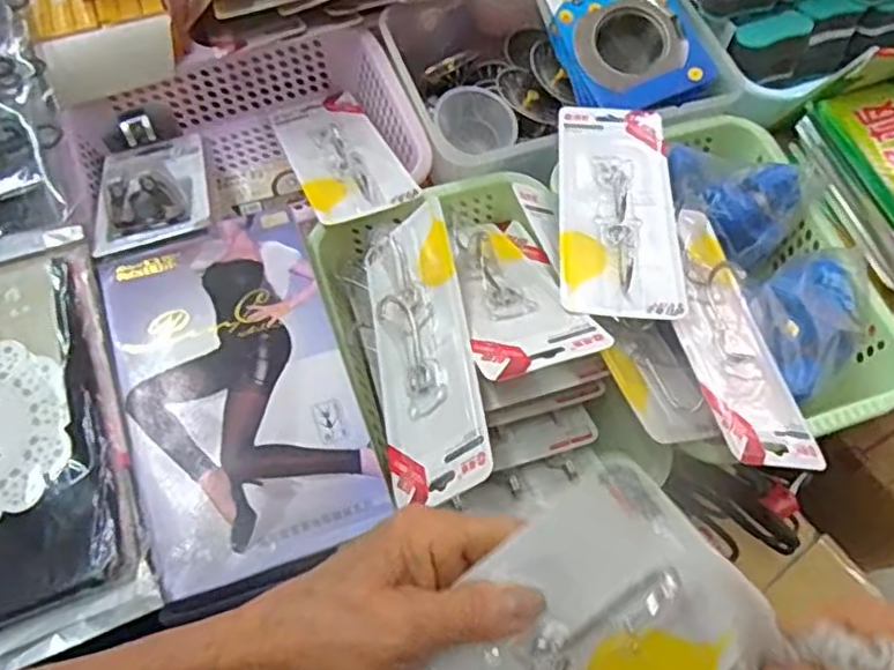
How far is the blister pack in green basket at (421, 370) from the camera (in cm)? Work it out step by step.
Endpoints: (395, 226), (448, 500)
Real size ≈ 20.1 cm
Size in pixels = sqrt((448 - 395)^2 + (500 - 226)^2) = 279 px
Focal length ≈ 730 px
Depth = focal length * real size / size in pixels = 730 * 20.1 / 279 = 52.6 cm
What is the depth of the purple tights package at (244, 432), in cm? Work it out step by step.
Endpoints: (175, 243), (284, 566)
Real size ≈ 23.7 cm
Size in pixels = sqrt((284 - 175)^2 + (566 - 243)^2) = 341 px
Depth = focal length * real size / size in pixels = 730 * 23.7 / 341 = 50.7 cm
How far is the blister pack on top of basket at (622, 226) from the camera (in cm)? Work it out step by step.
Endpoints: (618, 109), (624, 318)
Real size ≈ 16.7 cm
Size in pixels = sqrt((624 - 618)^2 + (318 - 109)^2) = 209 px
Depth = focal length * real size / size in pixels = 730 * 16.7 / 209 = 58.3 cm
